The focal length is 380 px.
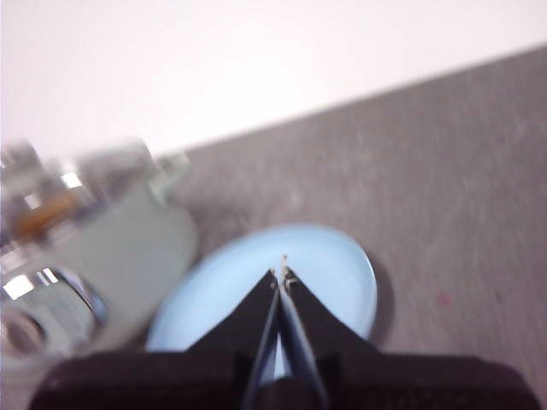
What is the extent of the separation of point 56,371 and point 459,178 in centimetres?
42.8

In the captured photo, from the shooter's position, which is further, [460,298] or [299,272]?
[299,272]

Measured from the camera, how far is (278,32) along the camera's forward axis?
0.695m

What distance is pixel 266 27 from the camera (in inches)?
27.32

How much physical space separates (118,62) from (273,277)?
2.617 feet

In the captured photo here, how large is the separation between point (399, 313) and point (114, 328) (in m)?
0.243

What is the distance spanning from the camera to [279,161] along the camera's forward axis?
63.9 cm

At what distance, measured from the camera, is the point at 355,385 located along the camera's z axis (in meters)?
0.053

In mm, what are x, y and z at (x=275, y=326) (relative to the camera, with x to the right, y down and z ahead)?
(-1, 36, 113)

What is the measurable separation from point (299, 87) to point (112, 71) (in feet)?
1.272

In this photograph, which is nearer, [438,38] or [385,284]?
[385,284]

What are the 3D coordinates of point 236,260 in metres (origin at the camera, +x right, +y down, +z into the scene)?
(-0.047, 0.061, 0.409)

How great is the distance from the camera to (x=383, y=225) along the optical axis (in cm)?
39.6

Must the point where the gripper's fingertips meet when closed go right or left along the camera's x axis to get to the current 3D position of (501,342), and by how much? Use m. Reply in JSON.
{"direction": "right", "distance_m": 0.143}

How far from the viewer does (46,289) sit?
30.4 centimetres

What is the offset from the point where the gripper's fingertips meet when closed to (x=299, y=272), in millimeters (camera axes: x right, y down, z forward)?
(19, 41, 240)

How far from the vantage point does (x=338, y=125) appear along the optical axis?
678 millimetres

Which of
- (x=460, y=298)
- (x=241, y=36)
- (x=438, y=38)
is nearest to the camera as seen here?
(x=460, y=298)

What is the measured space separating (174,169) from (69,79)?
0.581m

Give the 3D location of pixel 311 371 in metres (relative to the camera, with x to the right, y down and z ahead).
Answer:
(0.006, 0.034, 0.077)

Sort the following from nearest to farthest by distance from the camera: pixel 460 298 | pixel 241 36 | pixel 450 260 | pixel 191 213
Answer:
pixel 460 298 → pixel 450 260 → pixel 191 213 → pixel 241 36

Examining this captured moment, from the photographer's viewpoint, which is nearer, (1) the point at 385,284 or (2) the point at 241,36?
(1) the point at 385,284

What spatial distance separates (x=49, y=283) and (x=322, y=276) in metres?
0.227

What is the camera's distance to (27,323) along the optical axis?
0.996ft

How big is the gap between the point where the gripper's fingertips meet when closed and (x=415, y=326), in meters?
0.189

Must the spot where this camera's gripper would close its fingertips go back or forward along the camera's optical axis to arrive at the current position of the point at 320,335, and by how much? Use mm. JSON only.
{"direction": "back", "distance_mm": 48}

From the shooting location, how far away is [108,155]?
0.477 m
